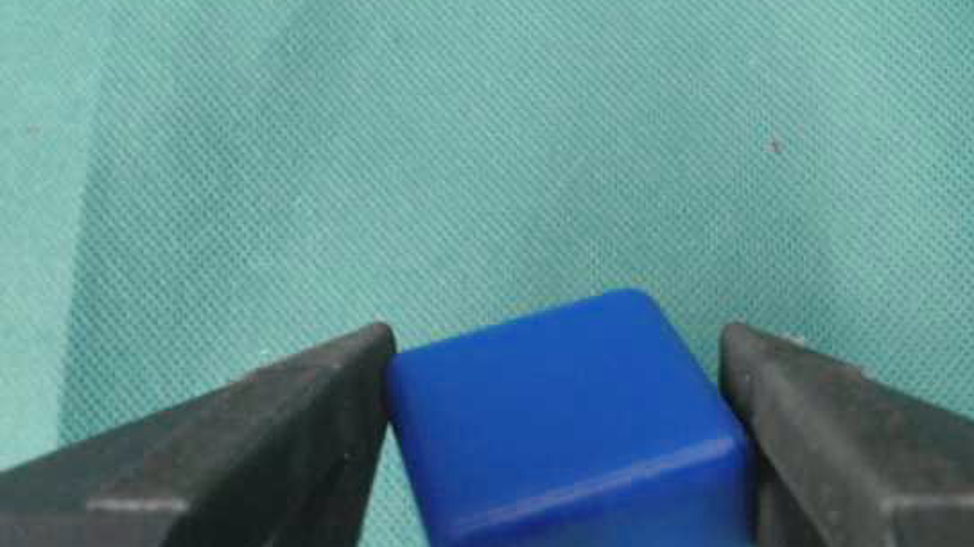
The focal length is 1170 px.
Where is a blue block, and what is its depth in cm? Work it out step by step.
Location: (580, 461)
Opposite edges: (431, 546), (749, 453)
Apparent size = sqrt((749 - 431)^2 + (546 - 453)^2) = 331 px
True size ≈ 3.3 cm
Depth = focal length * true size / apparent size = 1170 * 3.3 / 331 = 11.7 cm
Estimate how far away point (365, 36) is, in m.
0.218
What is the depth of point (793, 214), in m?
0.209
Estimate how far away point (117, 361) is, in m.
0.203
